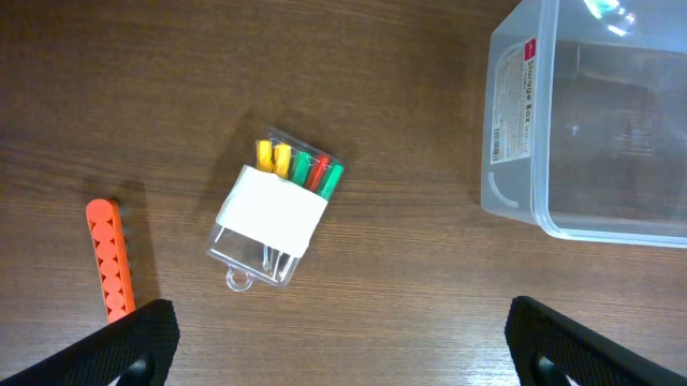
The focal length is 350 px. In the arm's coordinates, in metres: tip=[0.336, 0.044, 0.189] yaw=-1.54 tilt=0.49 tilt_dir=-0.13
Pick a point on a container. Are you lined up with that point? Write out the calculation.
Container: pixel (585, 146)
Going straight down, the gripper lands at: (323, 239)
Gap right in the picture ≈ 0.239 m
Gap up in the picture ≈ 0.085 m
Picture right, in the arm's axes = (cos(yaw), sin(yaw)) = (cos(-1.54), sin(-1.54)) = (0.031, -1.000)
Picture up, in the arm's axes = (-sin(yaw), cos(yaw)) = (1.000, 0.031)
Move = gap right * picture right + gap up * picture up = 0.239 * (0.031, -1.000) + 0.085 * (1.000, 0.031) = (0.092, -0.236) m
Target = tip + move = (0.336, 0.044) + (0.092, -0.236) = (0.428, -0.192) m
Length of the move = sqrt(0.092^2 + (-0.236)^2) = 0.253 m
Lined up (within 0.02 m)? 0.253 >= 0.02, so no
